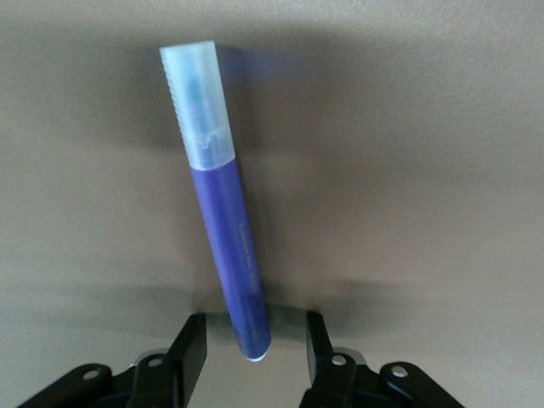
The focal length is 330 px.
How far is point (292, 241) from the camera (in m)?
0.121
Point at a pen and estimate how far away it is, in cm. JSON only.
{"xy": [191, 65], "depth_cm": 7.9}
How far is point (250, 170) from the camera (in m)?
0.108
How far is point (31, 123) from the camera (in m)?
0.101
